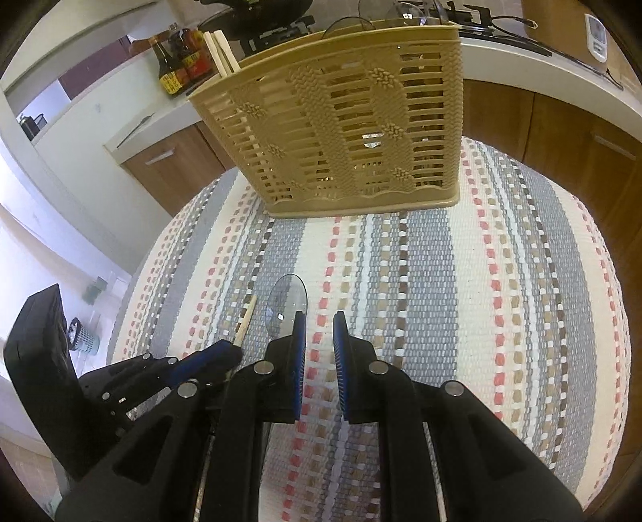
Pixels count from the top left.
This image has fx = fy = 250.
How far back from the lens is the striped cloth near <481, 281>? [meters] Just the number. 0.144
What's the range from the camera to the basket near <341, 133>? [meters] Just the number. 0.144
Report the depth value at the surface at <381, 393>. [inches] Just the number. 2.6
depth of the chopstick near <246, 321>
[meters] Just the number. 0.190
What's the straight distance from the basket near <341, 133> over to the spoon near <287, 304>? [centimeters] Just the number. 12.9
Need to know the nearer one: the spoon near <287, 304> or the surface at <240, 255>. spoon near <287, 304>
